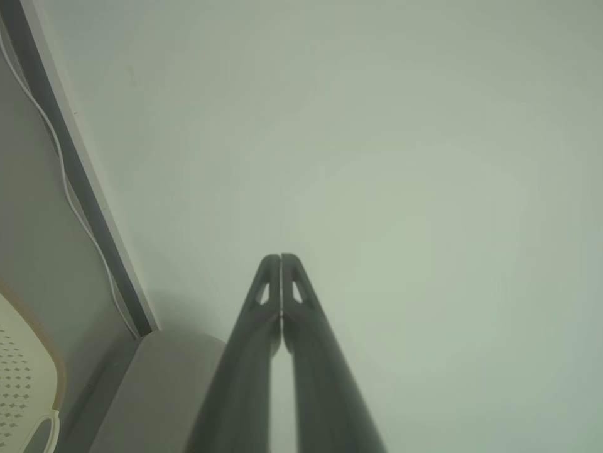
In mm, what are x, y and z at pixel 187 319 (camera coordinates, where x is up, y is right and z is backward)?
(-270, -331, -869)

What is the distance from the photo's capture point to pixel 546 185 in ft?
2.096

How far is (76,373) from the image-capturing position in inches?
24.31

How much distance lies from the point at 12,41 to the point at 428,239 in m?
0.911

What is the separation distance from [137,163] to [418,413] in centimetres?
116.0

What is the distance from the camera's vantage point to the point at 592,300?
0.768 m

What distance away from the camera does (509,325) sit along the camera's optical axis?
2.706ft

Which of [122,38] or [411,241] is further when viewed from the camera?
[411,241]

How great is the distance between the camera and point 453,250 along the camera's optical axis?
722 millimetres

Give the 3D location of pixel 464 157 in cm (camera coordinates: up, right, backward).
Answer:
(13.6, 32.2, -62.0)

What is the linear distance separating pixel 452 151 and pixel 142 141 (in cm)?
62.1

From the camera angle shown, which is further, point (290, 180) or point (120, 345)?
point (120, 345)

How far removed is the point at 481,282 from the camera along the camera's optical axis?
0.762 meters

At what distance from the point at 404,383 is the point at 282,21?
1025 mm

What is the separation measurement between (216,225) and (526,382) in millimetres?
1050

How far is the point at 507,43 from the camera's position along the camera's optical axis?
1.716 feet

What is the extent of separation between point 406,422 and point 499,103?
41.71 inches

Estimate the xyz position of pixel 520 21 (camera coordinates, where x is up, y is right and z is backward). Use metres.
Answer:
(0.334, 0.357, -0.507)

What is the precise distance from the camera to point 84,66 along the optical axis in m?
0.550

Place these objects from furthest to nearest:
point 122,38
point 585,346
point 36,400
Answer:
point 585,346, point 122,38, point 36,400

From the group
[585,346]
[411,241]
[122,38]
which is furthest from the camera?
[585,346]

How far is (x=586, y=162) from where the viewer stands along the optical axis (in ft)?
2.011

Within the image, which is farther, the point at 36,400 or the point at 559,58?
the point at 559,58
